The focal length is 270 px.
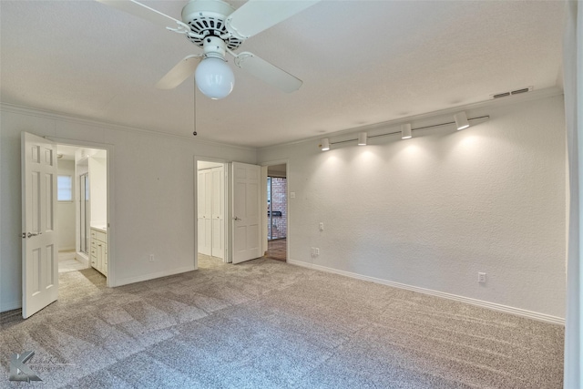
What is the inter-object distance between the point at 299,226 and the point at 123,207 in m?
2.98

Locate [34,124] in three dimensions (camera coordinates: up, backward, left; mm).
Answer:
(883, -3377, 3240)

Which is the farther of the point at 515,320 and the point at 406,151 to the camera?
the point at 406,151

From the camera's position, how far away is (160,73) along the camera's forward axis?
2.37 m

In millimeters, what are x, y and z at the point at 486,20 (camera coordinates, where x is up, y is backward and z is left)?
(1110, -1711, -1246)

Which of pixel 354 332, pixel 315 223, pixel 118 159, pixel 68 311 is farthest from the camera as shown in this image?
pixel 315 223

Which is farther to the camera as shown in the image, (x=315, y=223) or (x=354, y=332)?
(x=315, y=223)

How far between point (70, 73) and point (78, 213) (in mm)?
4826

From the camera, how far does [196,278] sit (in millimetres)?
4383

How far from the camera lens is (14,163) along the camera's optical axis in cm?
323

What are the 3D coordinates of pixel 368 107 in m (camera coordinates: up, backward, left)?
(1.09, -3.37, -0.97)

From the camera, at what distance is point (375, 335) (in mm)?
2564

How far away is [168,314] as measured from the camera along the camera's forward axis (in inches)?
119

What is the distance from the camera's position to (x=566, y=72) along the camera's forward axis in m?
1.26

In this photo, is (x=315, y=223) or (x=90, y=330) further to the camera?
(x=315, y=223)

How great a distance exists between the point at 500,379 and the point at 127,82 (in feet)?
13.0

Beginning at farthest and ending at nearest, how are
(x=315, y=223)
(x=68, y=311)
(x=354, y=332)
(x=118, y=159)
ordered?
(x=315, y=223) > (x=118, y=159) > (x=68, y=311) > (x=354, y=332)

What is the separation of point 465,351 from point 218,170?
5110 mm

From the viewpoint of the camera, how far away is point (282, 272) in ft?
15.4

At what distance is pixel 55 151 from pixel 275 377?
390 centimetres

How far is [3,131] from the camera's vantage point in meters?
3.16

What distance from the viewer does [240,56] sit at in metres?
1.51

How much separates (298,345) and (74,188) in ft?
24.8
